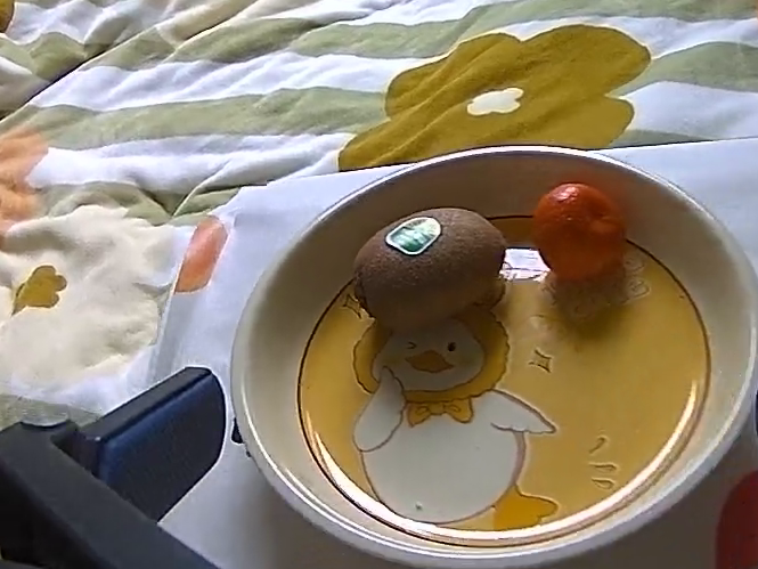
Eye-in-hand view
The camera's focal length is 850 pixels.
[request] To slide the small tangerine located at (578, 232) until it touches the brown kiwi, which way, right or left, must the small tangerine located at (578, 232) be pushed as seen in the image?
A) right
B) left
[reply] B) left
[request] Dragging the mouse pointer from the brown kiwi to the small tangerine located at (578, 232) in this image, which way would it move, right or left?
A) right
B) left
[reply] A) right
